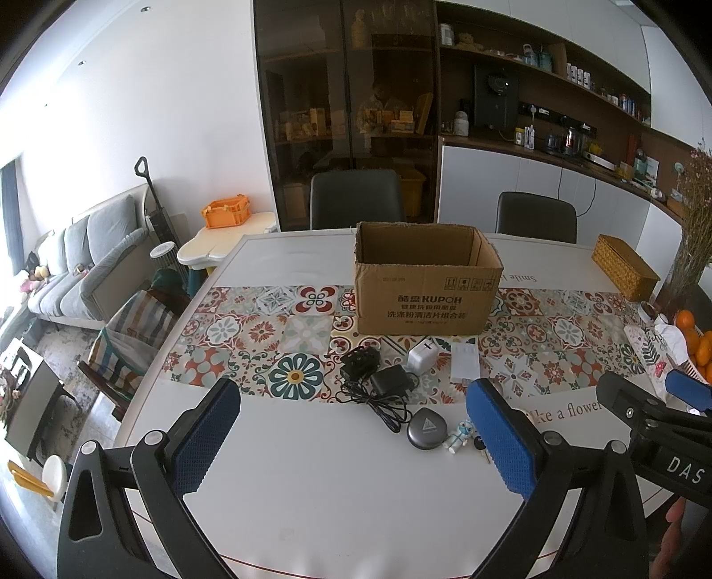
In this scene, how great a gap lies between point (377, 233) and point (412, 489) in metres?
0.431

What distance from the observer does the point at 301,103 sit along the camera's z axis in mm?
1087

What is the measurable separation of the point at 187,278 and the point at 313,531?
5.572 ft

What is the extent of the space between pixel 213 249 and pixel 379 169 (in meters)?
0.993

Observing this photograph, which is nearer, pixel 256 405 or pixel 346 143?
pixel 256 405

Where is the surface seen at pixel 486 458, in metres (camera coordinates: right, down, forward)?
(0.182, 0.212, 0.299)

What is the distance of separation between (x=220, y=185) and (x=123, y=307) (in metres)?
1.468

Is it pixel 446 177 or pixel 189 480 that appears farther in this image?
pixel 446 177

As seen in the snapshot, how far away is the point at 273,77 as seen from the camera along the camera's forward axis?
3.159 feet

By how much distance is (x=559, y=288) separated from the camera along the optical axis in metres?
0.568

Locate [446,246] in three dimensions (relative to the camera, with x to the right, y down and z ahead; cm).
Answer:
(18.4, -11.1, 51.0)

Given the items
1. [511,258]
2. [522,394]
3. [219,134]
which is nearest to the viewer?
[522,394]

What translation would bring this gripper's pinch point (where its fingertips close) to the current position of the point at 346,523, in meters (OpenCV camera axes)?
(-0.007, 0.231, 0.120)

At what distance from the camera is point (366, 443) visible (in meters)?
0.337

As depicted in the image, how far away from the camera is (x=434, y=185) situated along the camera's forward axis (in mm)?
1208

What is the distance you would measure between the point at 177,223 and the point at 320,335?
6.599 feet

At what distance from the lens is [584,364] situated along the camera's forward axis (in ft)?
1.257

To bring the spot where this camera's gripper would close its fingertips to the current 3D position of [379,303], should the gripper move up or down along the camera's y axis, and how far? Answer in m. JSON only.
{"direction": "up", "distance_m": 0.034}

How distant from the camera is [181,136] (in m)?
1.373

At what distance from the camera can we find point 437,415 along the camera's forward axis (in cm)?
33.7

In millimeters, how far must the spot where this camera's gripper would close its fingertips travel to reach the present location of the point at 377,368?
312

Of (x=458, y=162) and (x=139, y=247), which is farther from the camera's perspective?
(x=139, y=247)

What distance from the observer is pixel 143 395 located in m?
0.384

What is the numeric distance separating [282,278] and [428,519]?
583 mm

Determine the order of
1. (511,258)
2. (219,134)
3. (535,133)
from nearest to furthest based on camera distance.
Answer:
(511,258), (535,133), (219,134)

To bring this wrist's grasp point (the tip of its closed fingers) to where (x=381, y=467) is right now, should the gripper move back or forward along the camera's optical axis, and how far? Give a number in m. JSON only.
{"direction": "forward", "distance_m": 0.177}

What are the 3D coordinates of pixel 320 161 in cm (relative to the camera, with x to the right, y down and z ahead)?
(-17.0, -73.5, 128.7)
